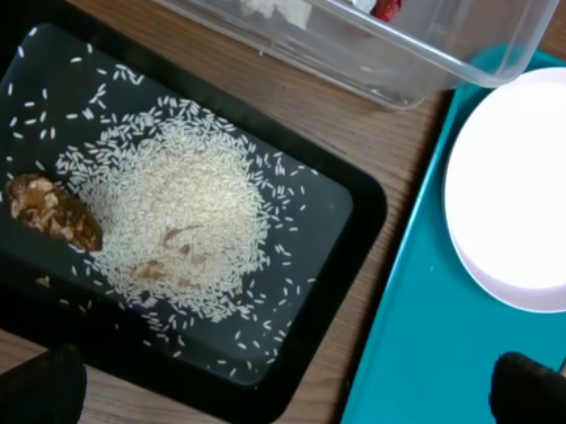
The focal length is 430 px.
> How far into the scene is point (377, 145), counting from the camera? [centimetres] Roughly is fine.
32 centimetres or so.
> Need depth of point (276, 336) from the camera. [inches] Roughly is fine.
Depth: 12 inches.
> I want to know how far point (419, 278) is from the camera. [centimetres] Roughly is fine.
33 centimetres.
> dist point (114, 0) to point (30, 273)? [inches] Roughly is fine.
The distance is about 7 inches.
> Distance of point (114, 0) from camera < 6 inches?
no
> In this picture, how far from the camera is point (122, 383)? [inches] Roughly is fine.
Roughly 12 inches from the viewpoint.
